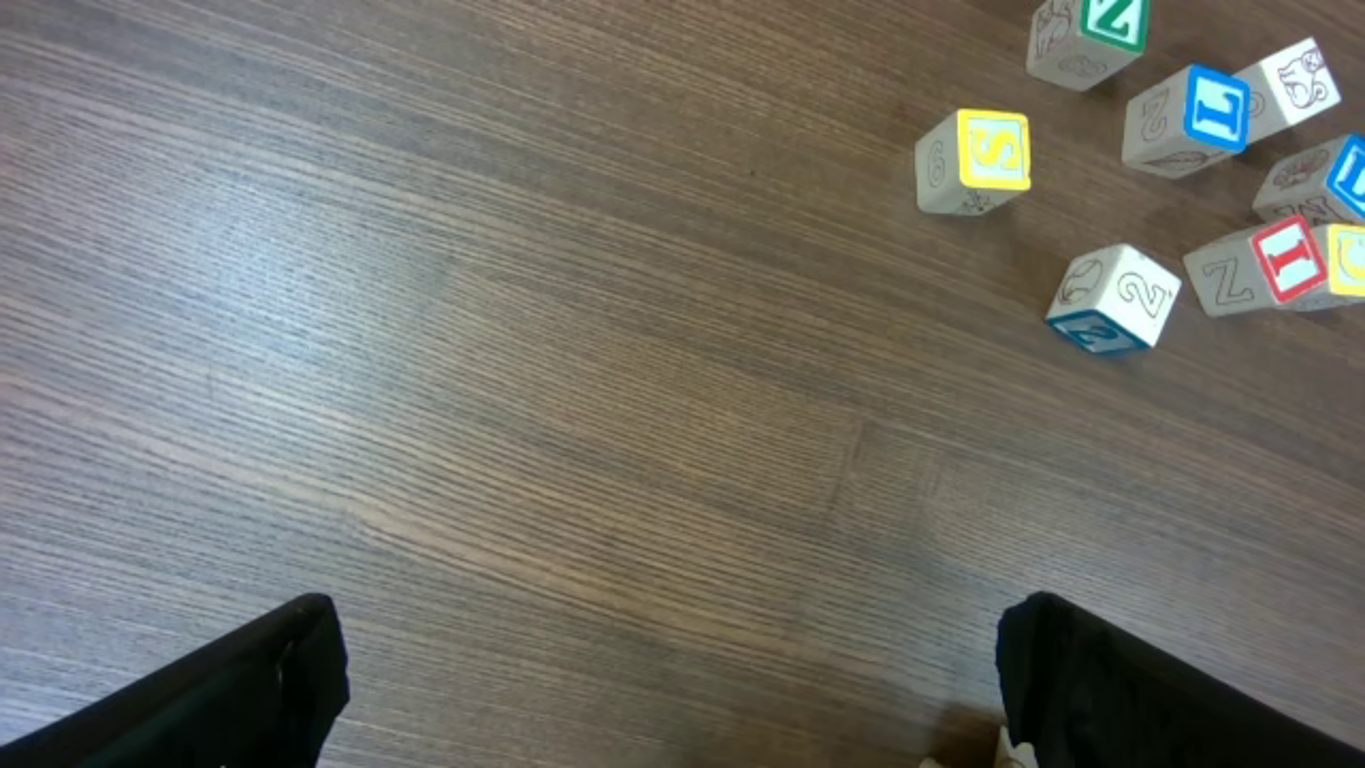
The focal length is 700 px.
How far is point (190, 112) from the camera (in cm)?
23.3
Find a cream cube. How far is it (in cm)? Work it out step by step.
Pixel: (1116, 295)
Opposite edges: (1089, 351), (1139, 252)
Apparent size = √((1139 - 1089)² + (351 - 252)²) = 111 px
True size ≈ 4.2 cm
Distance = focal length · true size / apparent size = 700 · 4.2 / 111 = 26.5 cm
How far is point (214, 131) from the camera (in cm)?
23.4
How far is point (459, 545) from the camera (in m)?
0.237
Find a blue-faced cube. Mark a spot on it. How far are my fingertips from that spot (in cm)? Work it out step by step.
Where the fingertips would meet: pixel (679, 631), depth ≈ 9.5 cm
Blue-faced cube: pixel (1186, 129), depth ≈ 27.2 cm
Forward = object depth - fingertip depth = 27.2 - 9.5 = 17.7 cm
Right of the fingertips ≈ 20.0 cm
Down from the fingertips ≈ -13.6 cm
Distance = √(forward² + right² + down²) = √(17.7² + 20.0² + (-13.6)²) = 30.0 cm
